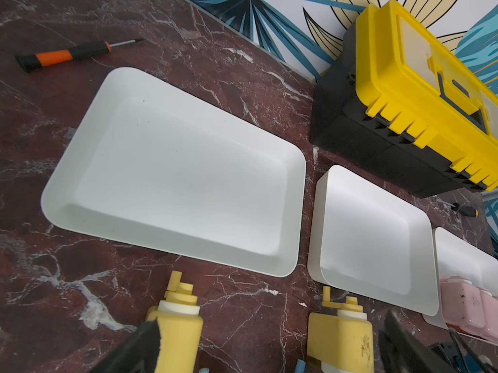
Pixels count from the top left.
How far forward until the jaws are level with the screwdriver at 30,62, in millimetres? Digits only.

222

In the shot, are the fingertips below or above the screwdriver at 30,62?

below

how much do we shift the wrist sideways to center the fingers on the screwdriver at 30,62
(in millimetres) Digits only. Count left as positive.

260

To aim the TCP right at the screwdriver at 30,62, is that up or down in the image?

up

